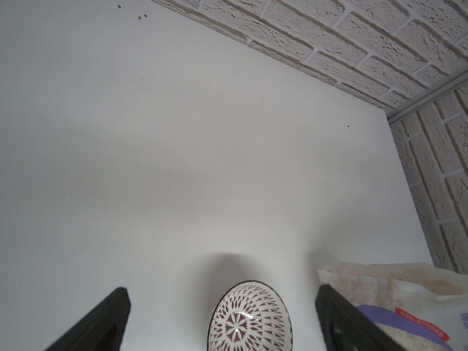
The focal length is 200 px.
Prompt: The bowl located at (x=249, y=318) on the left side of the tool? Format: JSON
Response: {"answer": false}

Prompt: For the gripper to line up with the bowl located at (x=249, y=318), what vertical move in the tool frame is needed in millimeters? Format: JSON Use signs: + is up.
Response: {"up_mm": -192}

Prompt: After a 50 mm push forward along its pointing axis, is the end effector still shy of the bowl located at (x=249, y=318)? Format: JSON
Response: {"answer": true}

